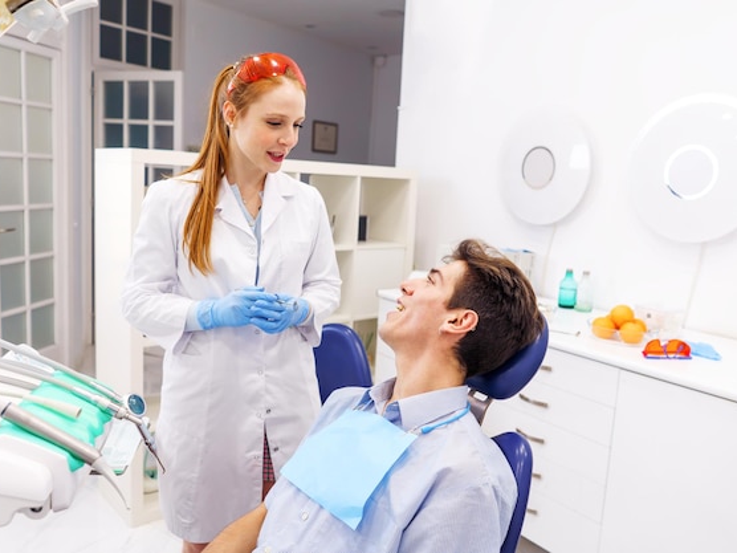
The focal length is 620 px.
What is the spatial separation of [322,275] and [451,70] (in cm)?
186

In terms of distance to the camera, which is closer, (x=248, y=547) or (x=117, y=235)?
(x=248, y=547)

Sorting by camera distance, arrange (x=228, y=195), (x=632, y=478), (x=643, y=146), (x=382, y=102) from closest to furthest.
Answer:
(x=228, y=195) → (x=632, y=478) → (x=643, y=146) → (x=382, y=102)

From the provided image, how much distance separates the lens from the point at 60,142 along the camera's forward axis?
3.60 meters

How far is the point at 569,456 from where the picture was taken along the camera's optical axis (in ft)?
6.45

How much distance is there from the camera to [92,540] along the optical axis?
213 centimetres

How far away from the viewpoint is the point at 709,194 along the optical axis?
2.11 m

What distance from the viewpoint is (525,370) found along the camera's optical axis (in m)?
1.12

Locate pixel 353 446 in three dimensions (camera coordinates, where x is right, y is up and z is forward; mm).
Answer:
(-27, -303, 1106)

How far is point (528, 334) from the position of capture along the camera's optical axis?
1.12 meters

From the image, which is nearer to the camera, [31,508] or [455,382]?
[31,508]

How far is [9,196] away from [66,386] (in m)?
3.12

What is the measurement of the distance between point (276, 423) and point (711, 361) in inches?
51.1

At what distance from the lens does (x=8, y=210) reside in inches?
130

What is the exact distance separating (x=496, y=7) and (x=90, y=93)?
111 inches

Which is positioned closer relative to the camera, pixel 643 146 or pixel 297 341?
pixel 297 341

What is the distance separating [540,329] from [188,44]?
4441 mm

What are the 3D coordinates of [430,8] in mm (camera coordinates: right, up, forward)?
(312, 1357, 3150)

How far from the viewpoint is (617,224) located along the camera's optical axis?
2.45m

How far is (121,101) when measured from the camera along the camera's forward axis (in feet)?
13.9

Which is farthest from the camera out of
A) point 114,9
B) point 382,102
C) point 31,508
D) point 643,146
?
point 382,102

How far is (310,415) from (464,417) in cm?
53

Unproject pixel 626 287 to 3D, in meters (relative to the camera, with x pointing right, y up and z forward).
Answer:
(1.00, -0.04, 2.44)
